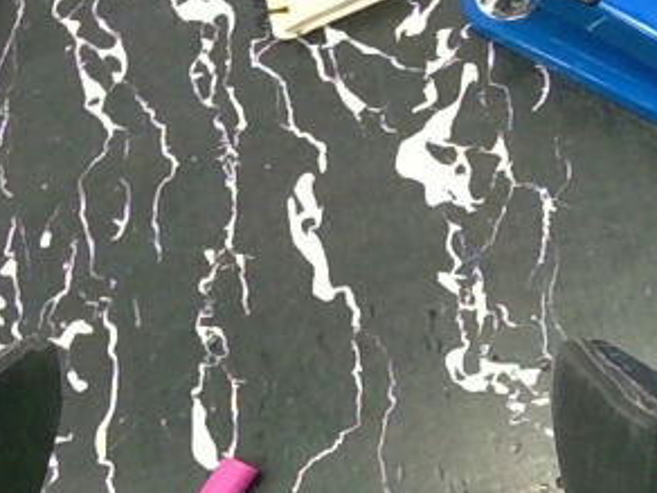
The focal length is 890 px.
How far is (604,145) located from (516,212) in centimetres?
3.7

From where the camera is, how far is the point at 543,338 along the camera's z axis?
28.5cm

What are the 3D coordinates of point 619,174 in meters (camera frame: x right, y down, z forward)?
(0.097, -0.024, 0.293)

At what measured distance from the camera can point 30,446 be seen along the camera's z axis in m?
0.13

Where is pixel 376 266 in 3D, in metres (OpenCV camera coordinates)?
(0.017, 0.007, 0.317)

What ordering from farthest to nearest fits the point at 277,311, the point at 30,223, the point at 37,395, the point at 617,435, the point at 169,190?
1. the point at 30,223
2. the point at 169,190
3. the point at 277,311
4. the point at 37,395
5. the point at 617,435

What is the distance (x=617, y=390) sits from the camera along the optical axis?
0.12 metres

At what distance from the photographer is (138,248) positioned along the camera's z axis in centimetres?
36.1

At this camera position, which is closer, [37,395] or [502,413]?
[37,395]

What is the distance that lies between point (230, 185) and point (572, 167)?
0.438 feet

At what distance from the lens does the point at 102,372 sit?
0.35 metres

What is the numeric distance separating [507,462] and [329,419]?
0.06m

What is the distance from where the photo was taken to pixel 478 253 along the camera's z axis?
0.995 ft

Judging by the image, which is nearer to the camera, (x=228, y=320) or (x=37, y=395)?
(x=37, y=395)

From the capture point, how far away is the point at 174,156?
14.58 inches

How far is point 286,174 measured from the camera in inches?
13.60

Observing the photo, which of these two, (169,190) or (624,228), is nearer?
(624,228)

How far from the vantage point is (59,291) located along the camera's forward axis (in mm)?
370

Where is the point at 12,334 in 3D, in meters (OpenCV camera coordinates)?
(-0.132, 0.037, 0.372)

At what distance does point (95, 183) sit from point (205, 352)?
99 mm

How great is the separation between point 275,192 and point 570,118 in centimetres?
11.4

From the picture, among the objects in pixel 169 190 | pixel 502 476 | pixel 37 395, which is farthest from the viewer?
pixel 169 190
